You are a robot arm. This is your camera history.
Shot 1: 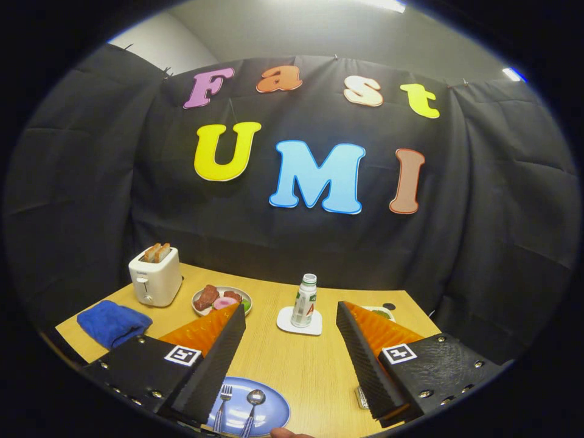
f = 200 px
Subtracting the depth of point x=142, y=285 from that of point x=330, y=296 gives 282 millimetres.
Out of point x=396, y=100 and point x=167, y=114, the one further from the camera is point x=167, y=114.
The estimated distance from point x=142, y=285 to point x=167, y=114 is 984 millimetres.
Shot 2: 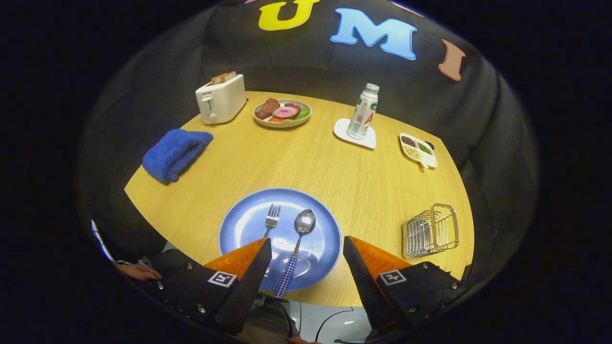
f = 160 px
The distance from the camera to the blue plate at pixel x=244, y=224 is 244 millimetres.
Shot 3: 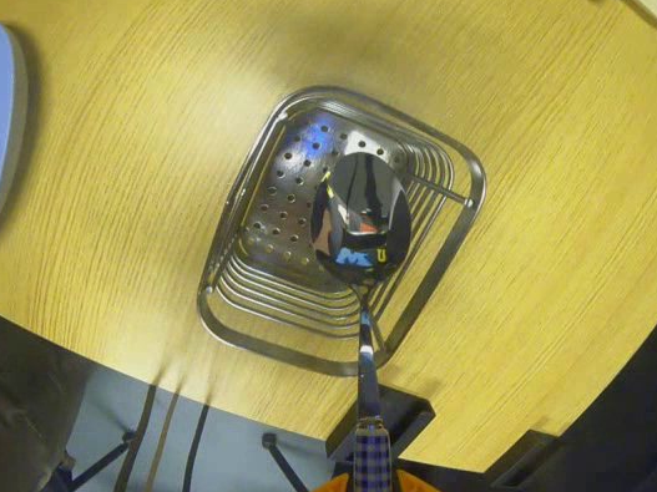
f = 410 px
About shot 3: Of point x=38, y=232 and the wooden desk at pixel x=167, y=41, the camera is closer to the wooden desk at pixel x=167, y=41.
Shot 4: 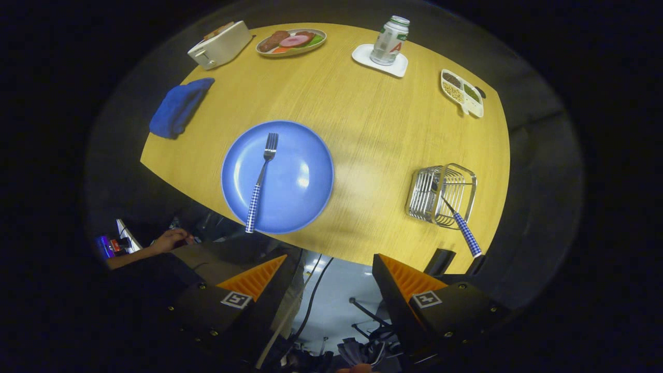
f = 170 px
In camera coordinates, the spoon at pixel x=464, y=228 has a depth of 198 millimetres.
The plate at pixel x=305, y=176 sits 285 millimetres from the camera.
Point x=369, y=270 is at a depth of 1103 millimetres.
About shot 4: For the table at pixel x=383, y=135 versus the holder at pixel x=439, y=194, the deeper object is the table.
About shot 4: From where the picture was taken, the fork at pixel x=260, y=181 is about 269 millimetres away.
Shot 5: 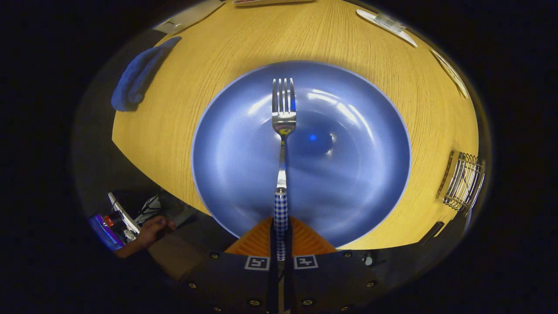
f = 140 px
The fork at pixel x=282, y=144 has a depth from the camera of 119 millimetres.
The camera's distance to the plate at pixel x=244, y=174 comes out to 134 millimetres.
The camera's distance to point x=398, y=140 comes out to 99 millimetres.
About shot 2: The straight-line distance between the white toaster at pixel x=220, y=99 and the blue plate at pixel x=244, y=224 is 432 millimetres.
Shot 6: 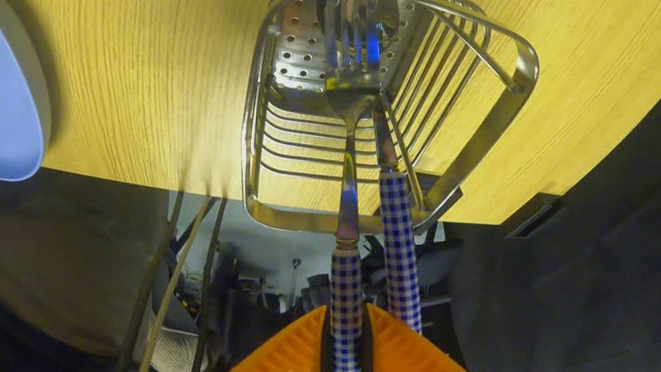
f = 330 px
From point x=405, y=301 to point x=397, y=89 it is 152 millimetres.
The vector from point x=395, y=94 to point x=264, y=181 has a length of 151 millimetres.
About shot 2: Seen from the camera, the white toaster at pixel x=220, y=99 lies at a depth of 372 millimetres.
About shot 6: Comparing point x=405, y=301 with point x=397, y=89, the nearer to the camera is point x=405, y=301.
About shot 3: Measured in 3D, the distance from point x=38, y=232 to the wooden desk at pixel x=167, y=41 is 157 millimetres.
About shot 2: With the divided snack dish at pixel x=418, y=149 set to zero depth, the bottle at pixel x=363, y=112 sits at -70 millimetres.
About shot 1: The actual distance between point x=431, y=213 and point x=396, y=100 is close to 604 millimetres.
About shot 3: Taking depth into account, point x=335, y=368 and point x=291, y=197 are 137 millimetres apart.
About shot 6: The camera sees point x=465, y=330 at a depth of 845 millimetres.
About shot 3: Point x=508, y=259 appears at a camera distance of 253 millimetres.
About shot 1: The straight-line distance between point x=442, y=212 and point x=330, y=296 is 634 millimetres.
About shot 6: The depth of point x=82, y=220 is 347 millimetres.
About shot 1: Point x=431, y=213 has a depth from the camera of 700 millimetres.
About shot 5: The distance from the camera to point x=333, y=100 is 112 millimetres.
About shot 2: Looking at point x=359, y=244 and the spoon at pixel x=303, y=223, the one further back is the spoon at pixel x=303, y=223.
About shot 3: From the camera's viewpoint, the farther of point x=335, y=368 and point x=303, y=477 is point x=303, y=477.
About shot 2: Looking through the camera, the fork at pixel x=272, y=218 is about 257 millimetres away.
